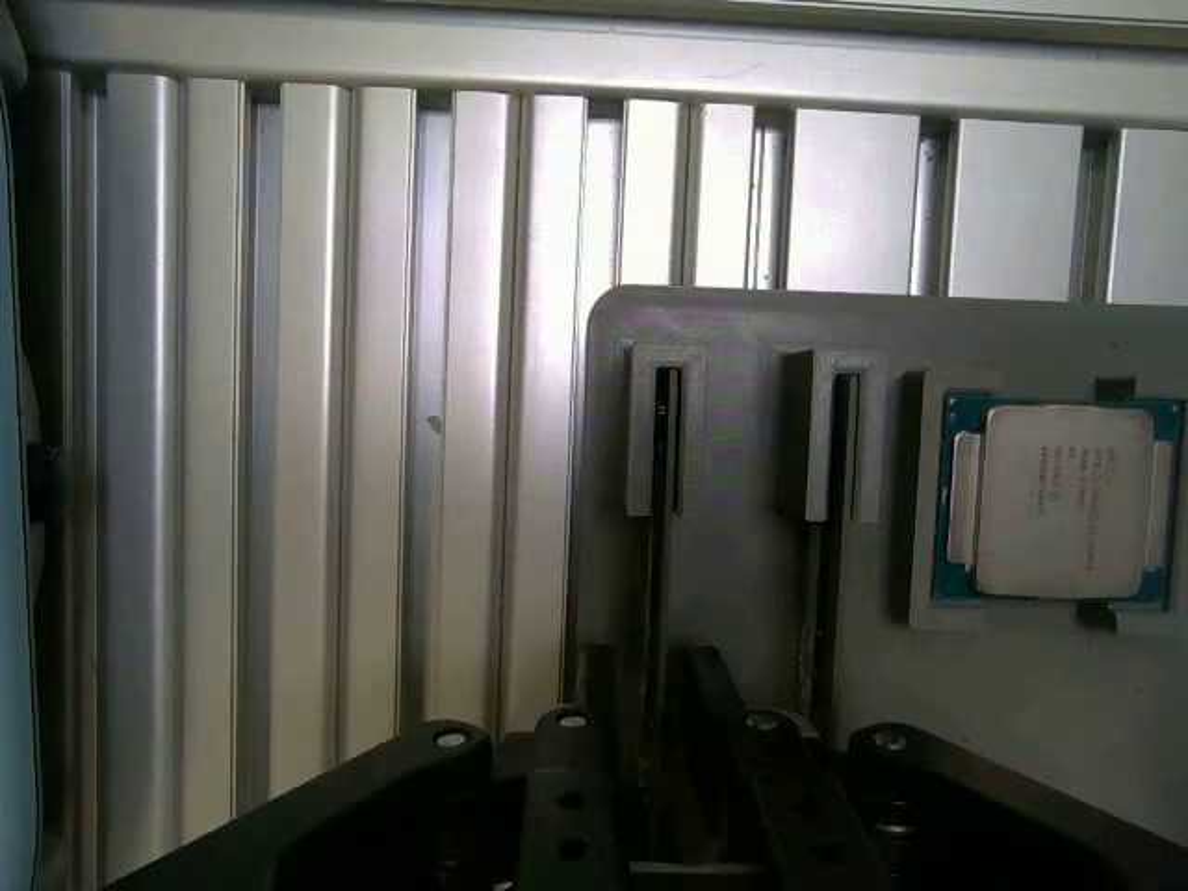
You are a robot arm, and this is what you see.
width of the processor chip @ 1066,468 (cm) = 4
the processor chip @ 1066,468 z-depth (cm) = 16
